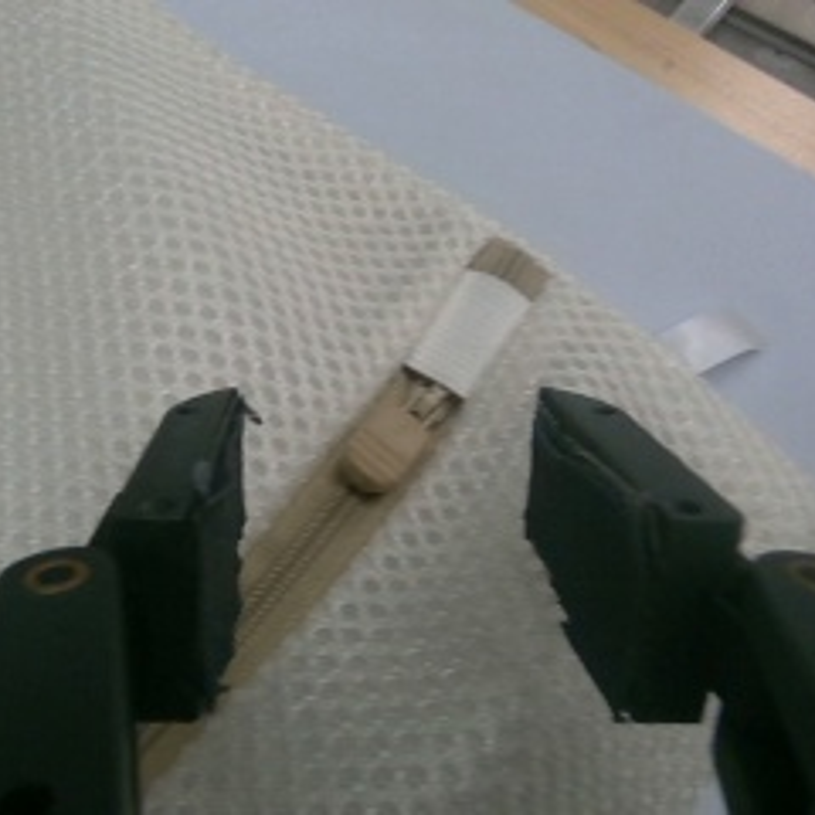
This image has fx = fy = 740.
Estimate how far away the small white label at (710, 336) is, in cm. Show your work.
Actual span ~ 1.2 cm
Edge pixels: (700, 313), (724, 365)
Span in the image = sqrt((724 - 700)**2 + (365 - 313)**2) = 57 px
Depth = focal length * actual span / span in the image = 740 * 1.2 / 57 = 15.6 cm
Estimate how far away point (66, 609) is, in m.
0.062
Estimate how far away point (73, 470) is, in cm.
10.3
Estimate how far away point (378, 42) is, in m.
0.173
